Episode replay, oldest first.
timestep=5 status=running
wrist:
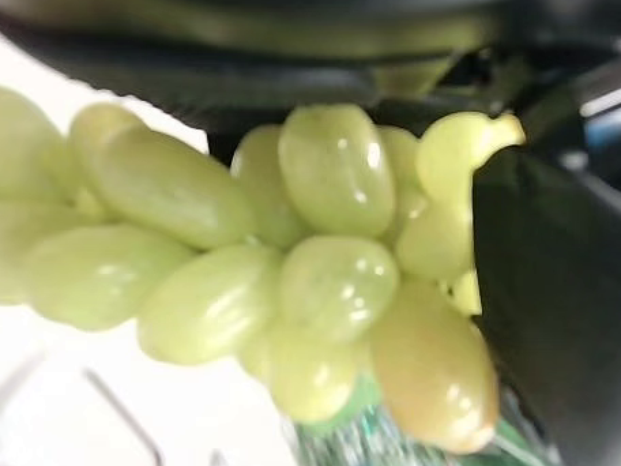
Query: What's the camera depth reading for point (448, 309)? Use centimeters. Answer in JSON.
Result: {"result_cm": 7.3}
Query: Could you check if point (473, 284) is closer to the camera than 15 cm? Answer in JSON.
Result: {"result": true}
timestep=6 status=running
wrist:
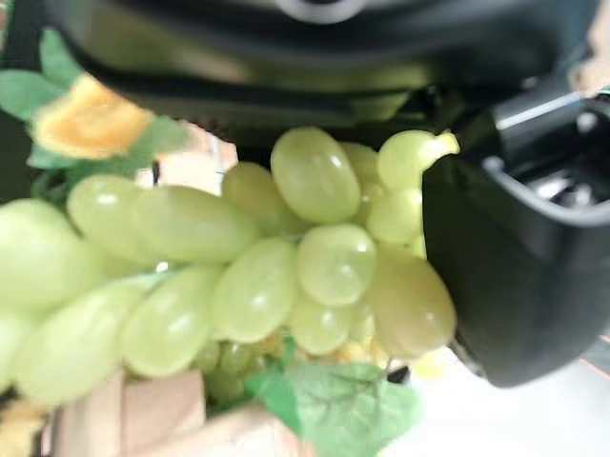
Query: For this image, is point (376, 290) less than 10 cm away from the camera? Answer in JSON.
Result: {"result": true}
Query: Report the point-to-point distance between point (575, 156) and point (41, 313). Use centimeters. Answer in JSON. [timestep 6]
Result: {"result_cm": 12.1}
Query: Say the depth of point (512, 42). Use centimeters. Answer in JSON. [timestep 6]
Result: {"result_cm": 4.3}
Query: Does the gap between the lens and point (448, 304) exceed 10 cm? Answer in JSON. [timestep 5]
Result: {"result": false}
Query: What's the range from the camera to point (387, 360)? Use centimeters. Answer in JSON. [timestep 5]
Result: {"result_cm": 7.2}
